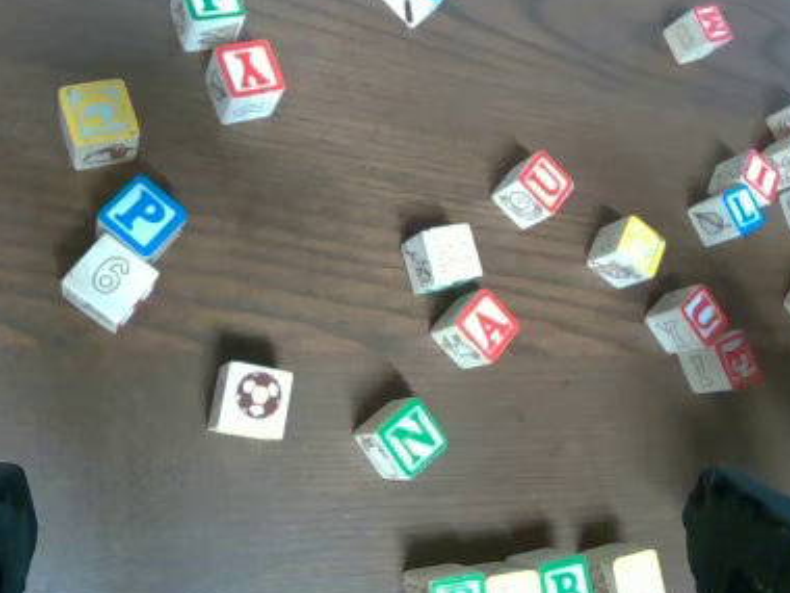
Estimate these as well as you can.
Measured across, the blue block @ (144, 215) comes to 3.0 cm.
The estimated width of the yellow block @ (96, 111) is 3.0 cm.
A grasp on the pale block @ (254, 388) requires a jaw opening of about 3.4 cm.
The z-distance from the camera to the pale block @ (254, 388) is 30.5 cm.
